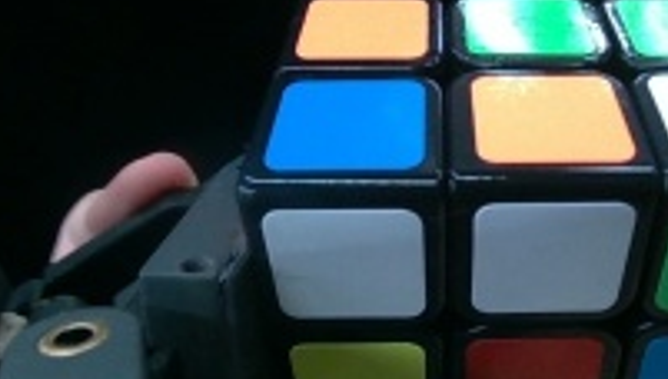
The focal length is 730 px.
Pixel column 234, row 78 has a depth from the camera of 116 centimeters.
In camera coordinates, pixel column 1, row 187 has a depth of 106 centimeters.
The z-distance from the camera to pixel column 211, row 221 is 8 centimeters.
